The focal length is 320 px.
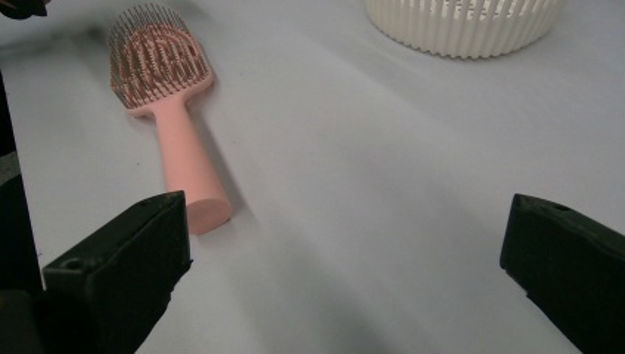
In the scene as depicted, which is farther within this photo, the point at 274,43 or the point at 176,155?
the point at 274,43

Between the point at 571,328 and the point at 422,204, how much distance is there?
9.7cm

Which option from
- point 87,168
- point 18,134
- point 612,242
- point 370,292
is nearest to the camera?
point 612,242

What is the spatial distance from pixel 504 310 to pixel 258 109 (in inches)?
7.31

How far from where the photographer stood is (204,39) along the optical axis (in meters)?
0.30

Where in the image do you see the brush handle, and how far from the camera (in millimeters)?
[186,168], 172 millimeters

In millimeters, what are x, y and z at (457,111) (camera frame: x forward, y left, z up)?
(202, -92, 41)

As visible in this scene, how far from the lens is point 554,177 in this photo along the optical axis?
0.542 ft

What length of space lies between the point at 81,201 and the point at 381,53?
0.23m

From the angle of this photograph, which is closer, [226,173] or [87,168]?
[226,173]

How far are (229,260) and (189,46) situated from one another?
0.21 metres

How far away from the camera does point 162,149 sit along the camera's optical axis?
0.627 feet

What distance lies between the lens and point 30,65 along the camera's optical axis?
1.039 ft

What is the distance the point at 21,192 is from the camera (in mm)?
237

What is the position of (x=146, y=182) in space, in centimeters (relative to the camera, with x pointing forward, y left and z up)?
(20.6, 10.7, -0.4)

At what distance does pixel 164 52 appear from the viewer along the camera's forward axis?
0.885 ft

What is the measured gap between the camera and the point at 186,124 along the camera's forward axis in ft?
0.67

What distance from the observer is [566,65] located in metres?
0.21
